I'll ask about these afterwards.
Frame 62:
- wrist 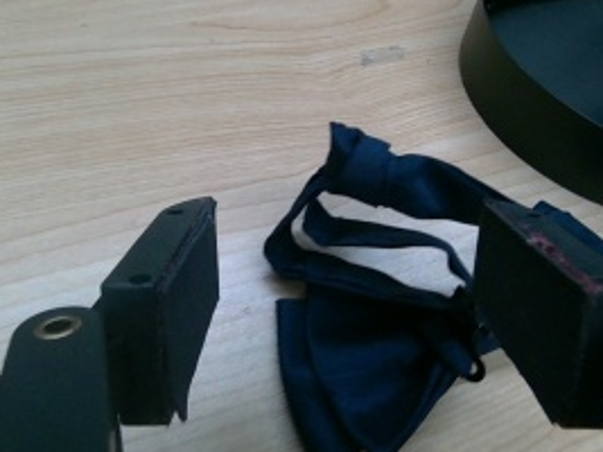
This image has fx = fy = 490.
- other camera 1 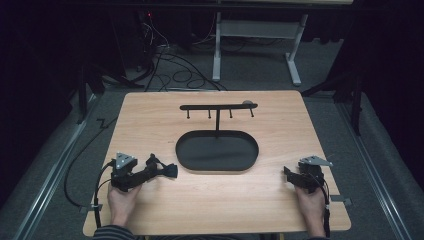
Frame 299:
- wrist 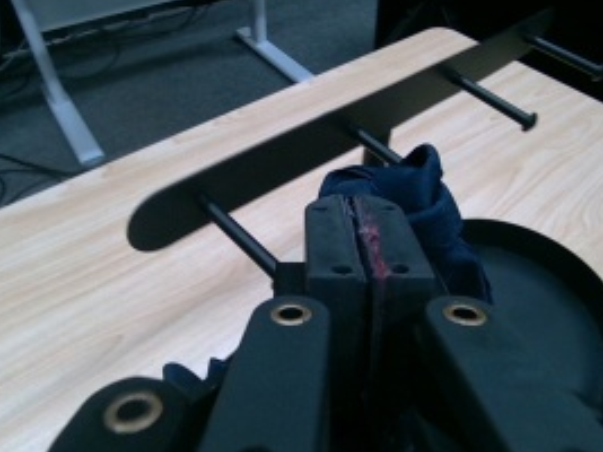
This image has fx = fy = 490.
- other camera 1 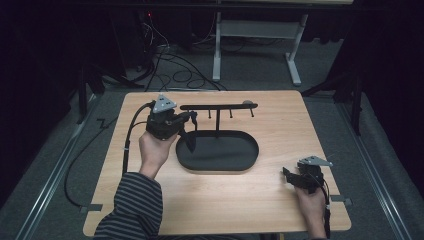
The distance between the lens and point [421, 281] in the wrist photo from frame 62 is 16 cm.
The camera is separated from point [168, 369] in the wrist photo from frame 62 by 7 cm.
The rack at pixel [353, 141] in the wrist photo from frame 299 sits 19 cm from the camera.
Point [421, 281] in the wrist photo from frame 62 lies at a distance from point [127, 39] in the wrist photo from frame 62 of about 16 cm.
